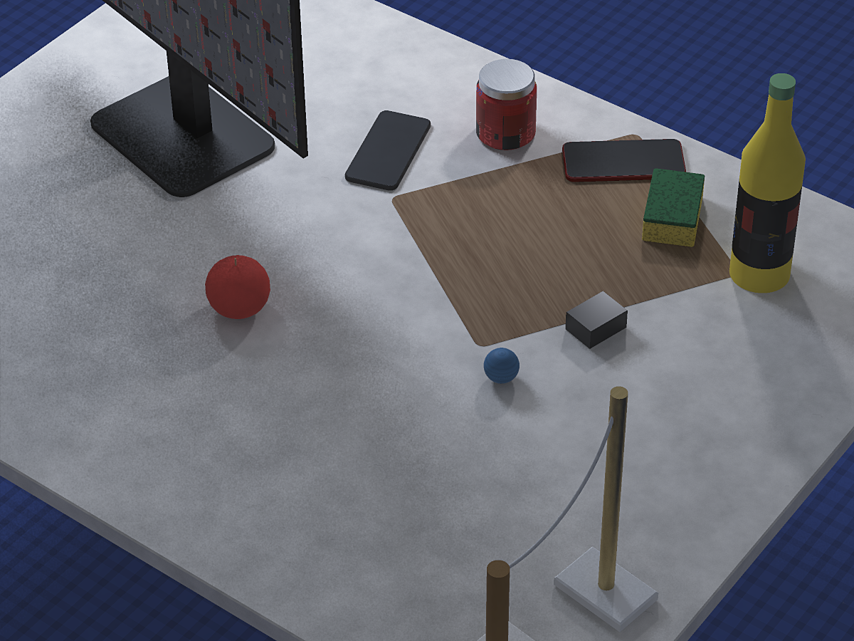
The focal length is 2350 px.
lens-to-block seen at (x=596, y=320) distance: 9.3 ft.
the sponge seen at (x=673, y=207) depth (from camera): 9.8 ft.
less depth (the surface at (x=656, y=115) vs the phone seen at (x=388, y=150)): The phone seen at (x=388, y=150).
